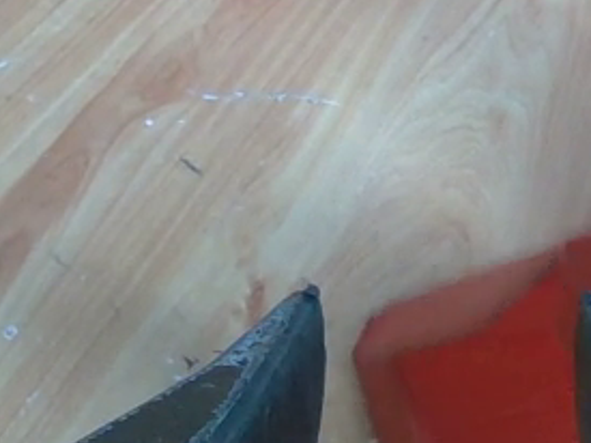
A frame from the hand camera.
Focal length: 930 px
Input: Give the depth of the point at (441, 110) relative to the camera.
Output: Around 30.0 centimetres.
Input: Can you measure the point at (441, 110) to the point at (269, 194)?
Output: Around 6.9 centimetres.
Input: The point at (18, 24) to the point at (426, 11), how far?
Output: Around 13.1 centimetres.
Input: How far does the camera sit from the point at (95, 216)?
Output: Around 25.2 centimetres.
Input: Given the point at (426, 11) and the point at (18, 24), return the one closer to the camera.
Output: The point at (18, 24).
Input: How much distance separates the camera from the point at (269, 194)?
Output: Around 26.8 centimetres.
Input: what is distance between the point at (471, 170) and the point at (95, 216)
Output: Around 11.5 centimetres.
